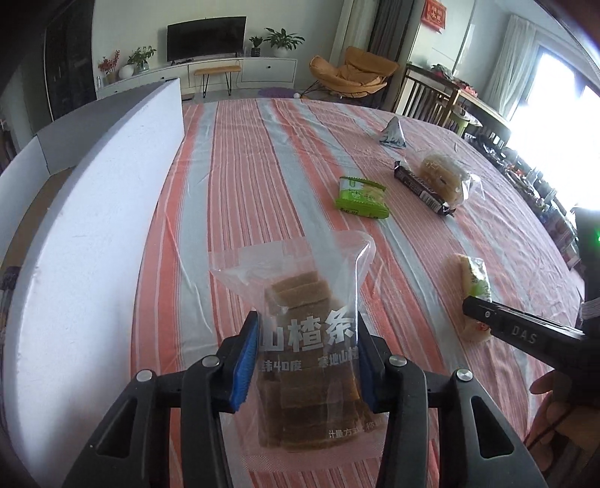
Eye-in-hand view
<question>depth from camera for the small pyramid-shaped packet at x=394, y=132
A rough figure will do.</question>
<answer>35 centimeters.</answer>
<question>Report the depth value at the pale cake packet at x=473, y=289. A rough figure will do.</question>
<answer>18 centimeters.</answer>
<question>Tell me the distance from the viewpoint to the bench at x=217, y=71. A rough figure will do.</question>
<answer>164 centimeters.</answer>
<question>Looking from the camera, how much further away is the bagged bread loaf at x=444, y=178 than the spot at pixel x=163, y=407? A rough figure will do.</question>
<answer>19 centimeters.</answer>
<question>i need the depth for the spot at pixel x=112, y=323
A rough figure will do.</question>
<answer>10 centimeters.</answer>
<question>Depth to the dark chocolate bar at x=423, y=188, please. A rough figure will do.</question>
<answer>27 centimeters.</answer>
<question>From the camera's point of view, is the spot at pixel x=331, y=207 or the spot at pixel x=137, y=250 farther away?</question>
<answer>The spot at pixel x=331, y=207.</answer>
